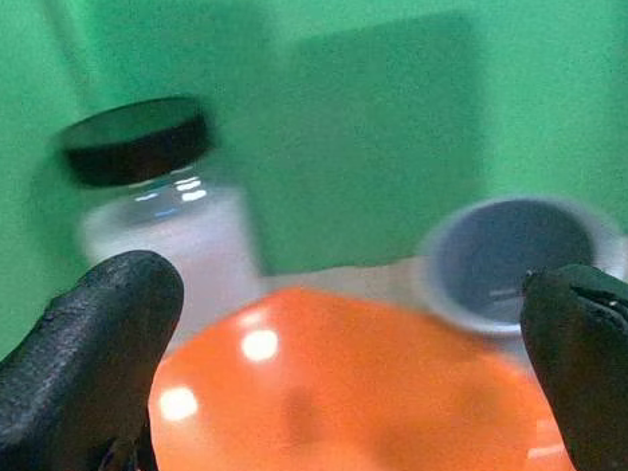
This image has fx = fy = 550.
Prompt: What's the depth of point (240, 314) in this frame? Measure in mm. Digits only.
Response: 296

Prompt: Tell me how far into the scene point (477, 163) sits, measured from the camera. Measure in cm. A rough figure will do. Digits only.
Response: 39

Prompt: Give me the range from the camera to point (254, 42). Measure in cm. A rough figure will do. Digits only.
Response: 36

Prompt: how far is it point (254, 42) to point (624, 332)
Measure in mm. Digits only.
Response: 330

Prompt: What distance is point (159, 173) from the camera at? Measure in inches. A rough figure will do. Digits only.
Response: 12

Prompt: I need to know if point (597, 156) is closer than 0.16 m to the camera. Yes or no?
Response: no

